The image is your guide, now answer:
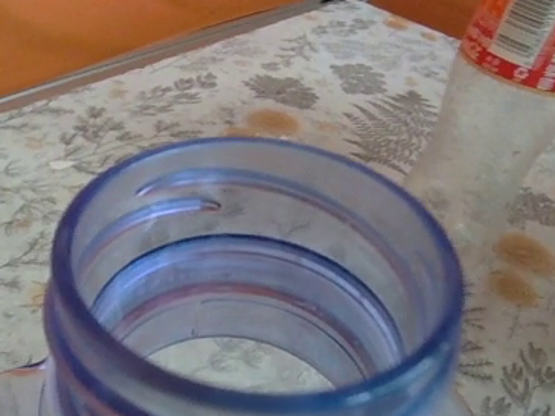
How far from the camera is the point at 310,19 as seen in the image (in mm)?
670

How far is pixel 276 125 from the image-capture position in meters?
0.46

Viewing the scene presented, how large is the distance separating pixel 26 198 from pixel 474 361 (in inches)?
9.92

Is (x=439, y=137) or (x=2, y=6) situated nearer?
(x=439, y=137)

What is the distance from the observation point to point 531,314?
342 millimetres

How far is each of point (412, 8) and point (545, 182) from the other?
38.6 cm

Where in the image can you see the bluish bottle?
(252,396)

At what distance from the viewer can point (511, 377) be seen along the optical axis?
0.30 metres

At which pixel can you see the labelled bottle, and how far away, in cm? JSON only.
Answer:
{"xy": [549, 16], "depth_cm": 26.3}

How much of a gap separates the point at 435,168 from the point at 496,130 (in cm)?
3.8

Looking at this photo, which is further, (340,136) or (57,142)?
(340,136)

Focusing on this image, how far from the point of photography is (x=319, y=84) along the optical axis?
1.747 ft

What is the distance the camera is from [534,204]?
17.48 inches

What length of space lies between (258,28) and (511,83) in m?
0.38

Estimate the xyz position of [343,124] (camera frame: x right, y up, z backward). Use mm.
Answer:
(50, 64, -480)

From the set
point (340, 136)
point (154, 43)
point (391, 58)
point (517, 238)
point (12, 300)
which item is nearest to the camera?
point (12, 300)

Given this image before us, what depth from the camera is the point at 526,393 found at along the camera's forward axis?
0.29 metres

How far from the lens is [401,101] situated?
54.2 centimetres

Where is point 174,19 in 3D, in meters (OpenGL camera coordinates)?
(-0.099, 0.180, -0.578)
